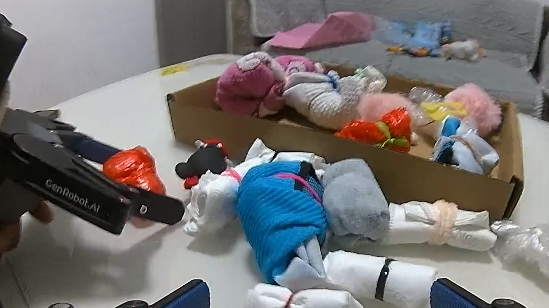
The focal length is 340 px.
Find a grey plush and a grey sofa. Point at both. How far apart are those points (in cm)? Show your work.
Grey plush: pixel (357, 200), depth ≈ 18.4 cm
Grey sofa: pixel (414, 0), depth ≈ 145.3 cm
Offset across the image ≈ 111.4 cm
Depth offset = 145.3 - 18.4 = 126.9 cm
Total distance = √(offset across the image² + depth offset²) = √(111.4² + 126.9²) = 168.9 cm
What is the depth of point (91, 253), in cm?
19.4
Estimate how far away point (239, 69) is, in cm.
32.7
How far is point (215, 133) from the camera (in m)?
0.292
